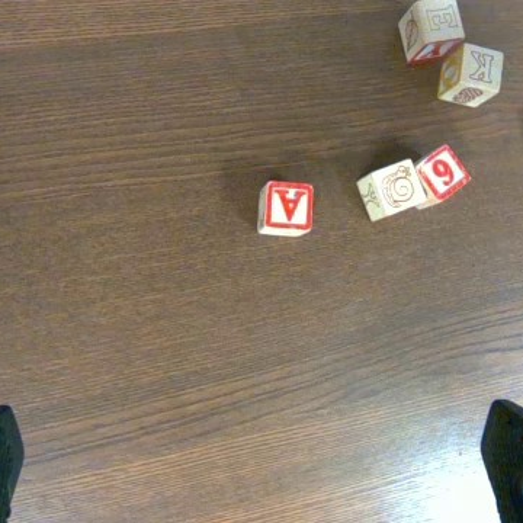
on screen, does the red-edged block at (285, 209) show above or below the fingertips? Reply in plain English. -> The red-edged block at (285, 209) appears above the fingertips in the 2D image.
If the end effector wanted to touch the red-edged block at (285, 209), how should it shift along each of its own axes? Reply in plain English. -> Shift 1.9 cm right, 2.8 cm down and 20.9 cm forward.
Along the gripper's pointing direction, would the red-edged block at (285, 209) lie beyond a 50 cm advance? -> Nope.
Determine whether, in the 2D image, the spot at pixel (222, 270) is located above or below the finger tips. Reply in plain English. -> In the 2D image, the spot at pixel (222, 270) is above the finger tips.
